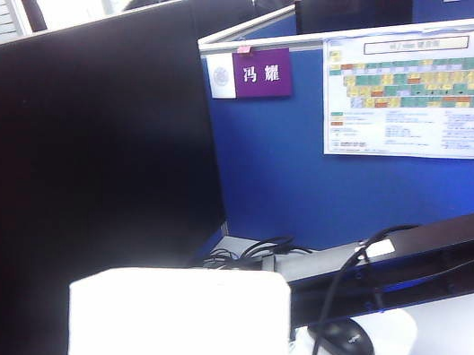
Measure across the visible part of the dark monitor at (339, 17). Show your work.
Actual span ≈ 28.5 cm
Endpoints: (296, 17), (411, 17)
Span in pixels = 411 - 296 = 115 px
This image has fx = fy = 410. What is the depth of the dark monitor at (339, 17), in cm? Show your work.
Depth = focal length · actual span / span in pixels = 410 · 28.5 / 115 = 101.6 cm
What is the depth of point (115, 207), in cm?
48.7
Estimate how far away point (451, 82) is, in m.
0.65
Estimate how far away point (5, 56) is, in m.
0.35
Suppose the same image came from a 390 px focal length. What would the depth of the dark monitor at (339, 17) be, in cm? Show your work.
Depth = focal length · actual span / span in pixels = 390 · 28.5 / 115 = 96.7 cm
